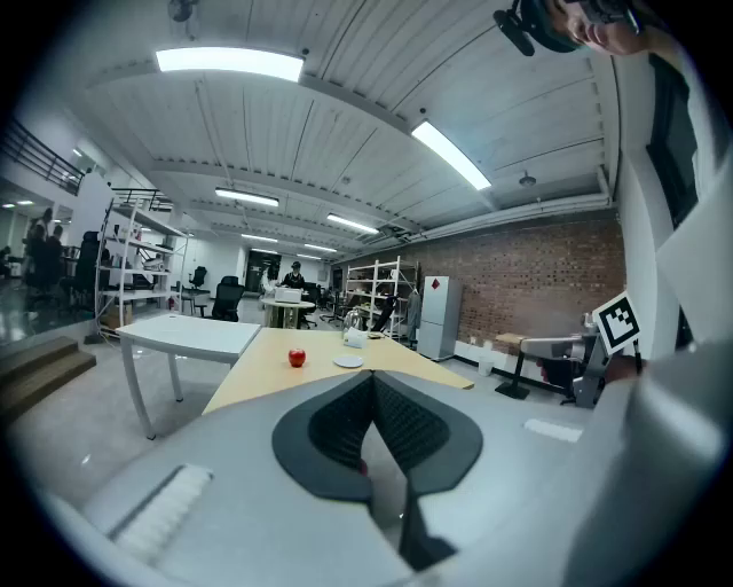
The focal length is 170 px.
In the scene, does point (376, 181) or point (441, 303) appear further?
point (441, 303)

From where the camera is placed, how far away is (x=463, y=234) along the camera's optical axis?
125.50 inches

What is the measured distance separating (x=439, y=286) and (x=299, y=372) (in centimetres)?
272.5

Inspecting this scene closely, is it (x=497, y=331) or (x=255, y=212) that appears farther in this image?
(x=255, y=212)

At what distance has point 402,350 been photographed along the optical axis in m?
1.108

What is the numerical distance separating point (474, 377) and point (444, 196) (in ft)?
9.807

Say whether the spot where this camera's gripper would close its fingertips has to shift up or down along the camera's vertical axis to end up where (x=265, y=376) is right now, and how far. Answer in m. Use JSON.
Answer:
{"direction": "down", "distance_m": 0.283}

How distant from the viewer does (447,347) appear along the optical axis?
9.321 feet

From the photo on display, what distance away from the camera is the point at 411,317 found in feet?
11.010

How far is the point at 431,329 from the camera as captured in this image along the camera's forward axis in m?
2.894

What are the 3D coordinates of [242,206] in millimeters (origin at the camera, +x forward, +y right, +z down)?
(3048, -2727, -1778)

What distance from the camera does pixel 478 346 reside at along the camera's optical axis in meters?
2.670

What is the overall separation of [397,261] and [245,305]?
198.25 inches

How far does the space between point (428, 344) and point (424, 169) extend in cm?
278.9

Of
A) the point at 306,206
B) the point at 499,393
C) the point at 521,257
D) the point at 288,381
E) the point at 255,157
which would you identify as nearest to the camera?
the point at 288,381

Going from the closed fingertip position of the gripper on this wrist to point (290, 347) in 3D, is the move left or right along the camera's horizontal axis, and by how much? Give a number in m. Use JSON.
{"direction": "left", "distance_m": 0.447}

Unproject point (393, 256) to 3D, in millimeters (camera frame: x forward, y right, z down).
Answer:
(4952, 732, -957)

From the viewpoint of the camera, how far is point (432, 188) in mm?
2491

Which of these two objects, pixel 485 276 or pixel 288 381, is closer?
pixel 288 381

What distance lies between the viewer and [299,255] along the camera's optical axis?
5.405 meters

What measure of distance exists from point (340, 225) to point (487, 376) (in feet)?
15.510

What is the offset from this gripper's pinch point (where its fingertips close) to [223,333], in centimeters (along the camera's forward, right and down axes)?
(75.8, -89.9, 21.9)

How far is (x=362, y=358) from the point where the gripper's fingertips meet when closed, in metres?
0.860

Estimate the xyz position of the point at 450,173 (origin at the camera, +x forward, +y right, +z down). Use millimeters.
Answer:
(2052, 1169, -1639)

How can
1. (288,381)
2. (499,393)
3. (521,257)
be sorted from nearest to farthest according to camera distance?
1. (288,381)
2. (499,393)
3. (521,257)

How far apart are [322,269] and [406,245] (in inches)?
117.73

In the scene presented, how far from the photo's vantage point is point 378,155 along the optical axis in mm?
1918
